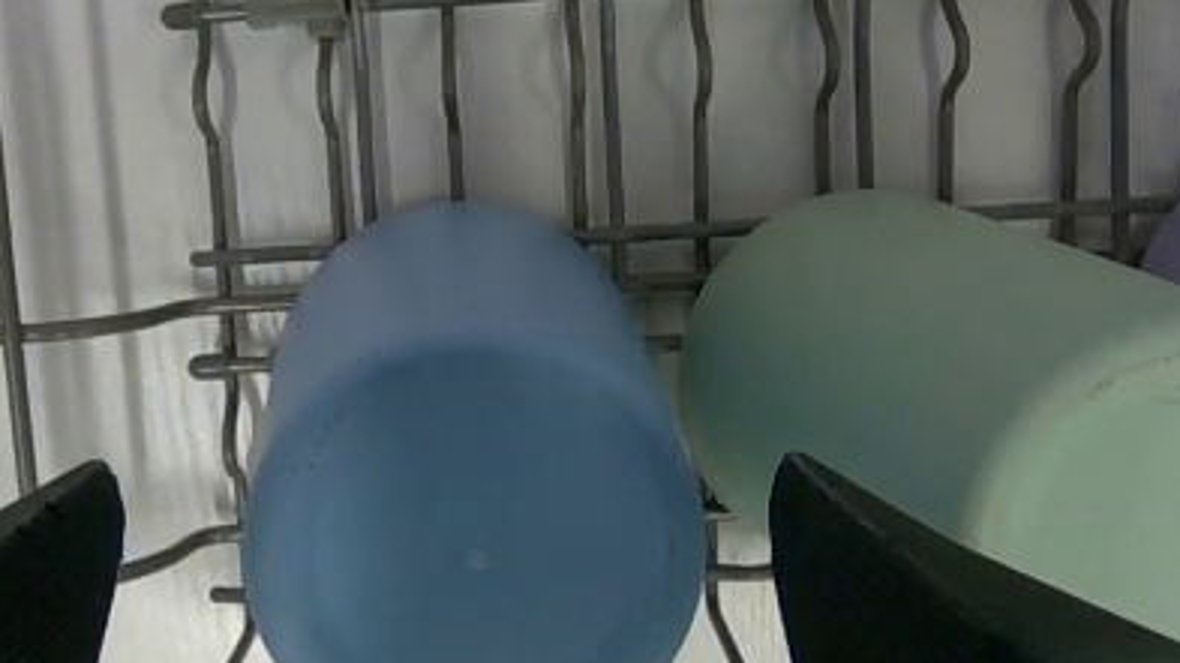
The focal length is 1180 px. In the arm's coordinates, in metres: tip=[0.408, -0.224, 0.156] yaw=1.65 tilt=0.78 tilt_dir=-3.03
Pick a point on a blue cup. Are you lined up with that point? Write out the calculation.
Blue cup: pixel (472, 535)
Going straight down, the gripper lands at: (432, 484)
Offset right in the picture ≈ 0.006 m
Offset up in the picture ≈ -0.006 m
Picture right, in the arm's axes = (cos(yaw), sin(yaw)) = (cos(1.65), sin(1.65)) = (-0.079, 0.997)
Picture up, in the arm's axes = (-sin(yaw), cos(yaw)) = (-0.997, -0.079)
Move = offset right × picture right + offset up × picture up = 0.006 × (-0.079, 0.997) + (-0.006) × (-0.997, -0.079) = (0.006, 0.006) m
Target = tip + move = (0.408, -0.224) + (0.006, 0.006) = (0.414, -0.218) m
Length of the move = √(0.006² + 0.006²) = 0.008 m
Lined up (within 0.02 m)? 0.008 < 0.02, so yes
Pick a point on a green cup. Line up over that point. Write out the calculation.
Green cup: pixel (1145, 445)
Going straight down, the gripper lands at: (432, 484)
Offset right in the picture ≈ 0.089 m
Offset up in the picture ≈ 0.005 m
Picture right, in the arm's axes = (cos(yaw), sin(yaw)) = (cos(1.65), sin(1.65)) = (-0.079, 0.997)
Picture up, in the arm's axes = (-sin(yaw), cos(yaw)) = (-0.997, -0.079)
Move = offset right × picture right + offset up × picture up = 0.089 × (-0.079, 0.997) + 0.005 × (-0.997, -0.079) = (-0.012, 0.088) m
Target = tip + move = (0.408, -0.224) + (-0.012, 0.088) = (0.396, -0.136) m
Length of the move = √((-0.012)² + 0.088²) = 0.089 m
Lined up before moving (within 0.02 m)? 0.089 ≥ 0.02, so no
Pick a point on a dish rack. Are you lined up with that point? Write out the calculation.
Dish rack: pixel (325, 1)
Going straight down, the gripper lands at: (432, 484)
Offset right in the picture ≈ -0.030 m
Offset up in the picture ≈ 0.084 m
Picture right, in the arm's axes = (cos(yaw), sin(yaw)) = (cos(1.65), sin(1.65)) = (-0.079, 0.997)
Picture up, in the arm's axes = (-sin(yaw), cos(yaw)) = (-0.997, -0.079)
Move = offset right × picture right + offset up × picture up = -0.030 × (-0.079, 0.997) + 0.084 × (-0.997, -0.079) = (-0.081, -0.037) m
Target = tip + move = (0.408, -0.224) + (-0.081, -0.037) = (0.327, -0.261) m
Length of the move = √((-0.081)² + (-0.037)²) = 0.089 m
Lined up (within 0.02 m)? 0.089 ≥ 0.02, so no
